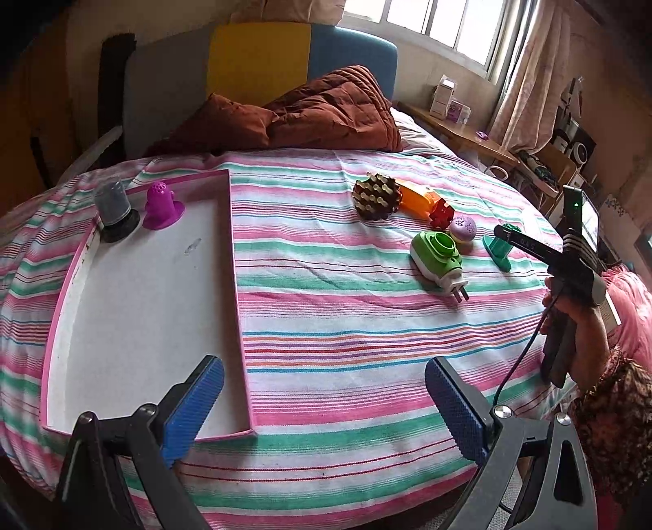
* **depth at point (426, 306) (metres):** 0.24
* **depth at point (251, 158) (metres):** 0.37
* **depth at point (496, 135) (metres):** 1.14
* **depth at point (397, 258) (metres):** 0.28
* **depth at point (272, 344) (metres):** 0.19
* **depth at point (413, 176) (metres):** 0.43
